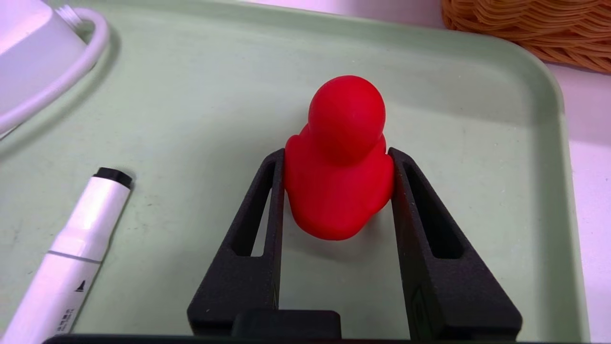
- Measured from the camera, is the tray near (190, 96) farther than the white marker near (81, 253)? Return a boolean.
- True
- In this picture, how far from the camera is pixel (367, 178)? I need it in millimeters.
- 101 mm
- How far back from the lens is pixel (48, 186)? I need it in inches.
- 6 in
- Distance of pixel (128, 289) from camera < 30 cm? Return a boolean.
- True
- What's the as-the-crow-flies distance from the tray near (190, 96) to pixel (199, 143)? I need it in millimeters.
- 30 mm
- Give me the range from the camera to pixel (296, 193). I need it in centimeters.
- 10 cm
